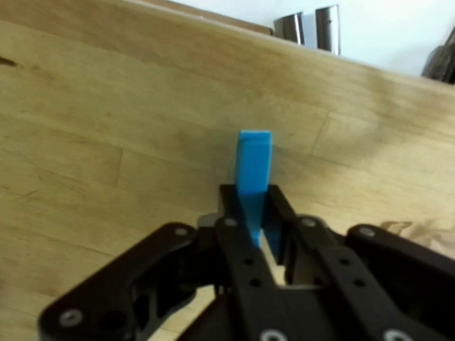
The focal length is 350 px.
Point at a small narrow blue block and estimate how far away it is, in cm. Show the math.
Position in the image: (253, 163)
Endpoints: (235, 186), (267, 188)
Size in the image = √((267 - 235)² + (188 - 186)²) = 32 px
Actual size ≈ 1.4 cm
Distance from the camera = focal length × actual size / size in the image = 350 × 1.4 / 32 = 15.3 cm
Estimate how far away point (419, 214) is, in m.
0.170
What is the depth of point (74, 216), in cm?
20.0
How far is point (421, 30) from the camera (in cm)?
30.1
